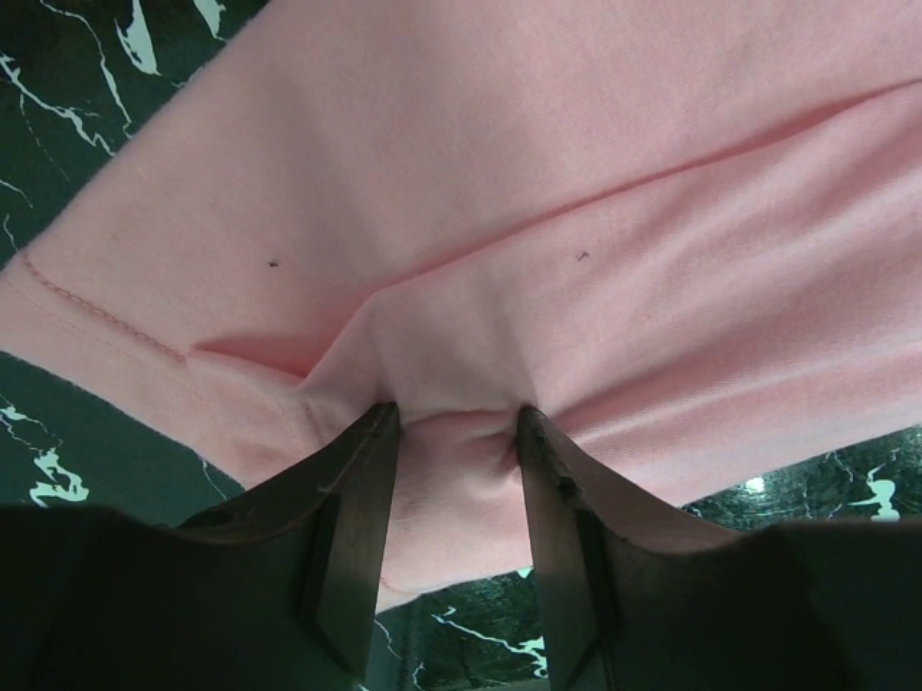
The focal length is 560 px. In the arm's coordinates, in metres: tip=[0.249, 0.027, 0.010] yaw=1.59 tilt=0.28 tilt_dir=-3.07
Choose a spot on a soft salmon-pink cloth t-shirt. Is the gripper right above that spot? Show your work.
Soft salmon-pink cloth t-shirt: at (628, 216)
Spot straight below the gripper: (455, 423)
Error right in the image ~ 0.035 m
Error up in the image ~ 0.058 m
Image right, in the arm's axes = (cos(yaw), sin(yaw)) = (cos(1.59), sin(1.59)) = (-0.019, 1.000)
Image up, in the arm's axes = (-sin(yaw), cos(yaw)) = (-1.000, -0.019)
Move = error right * image right + error up * image up = 0.035 * (-0.019, 1.000) + 0.058 * (-1.000, -0.019) = (-0.059, 0.034) m
New position = tip + move = (0.249, 0.027) + (-0.059, 0.034) = (0.190, 0.061) m
Distance to move = sqrt((-0.059)**2 + 0.034**2) = 0.068 m
Lined up (within 0.02 m)? 0.068 >= 0.02, so no
